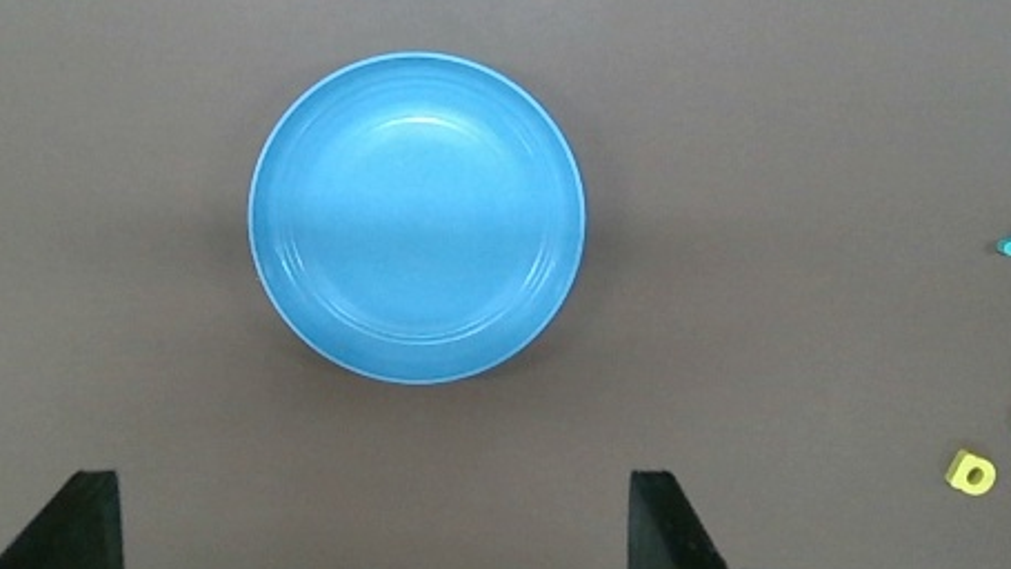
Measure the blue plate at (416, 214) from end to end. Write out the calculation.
Physical span ≈ 19.6 cm
Endpoints: (249, 218), (583, 218)
Apparent span = 583 - 249 = 334 px
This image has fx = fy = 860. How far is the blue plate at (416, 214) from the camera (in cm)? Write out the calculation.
Distance = focal length × physical span / apparent span = 860 × 19.6 / 334 = 50.5 cm
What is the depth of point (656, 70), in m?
0.516
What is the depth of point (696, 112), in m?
0.519
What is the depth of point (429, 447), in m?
0.546
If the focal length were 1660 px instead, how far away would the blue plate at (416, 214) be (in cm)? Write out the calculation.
Distance = focal length × physical span / apparent span = 1660 × 19.6 / 334 = 97.4 cm
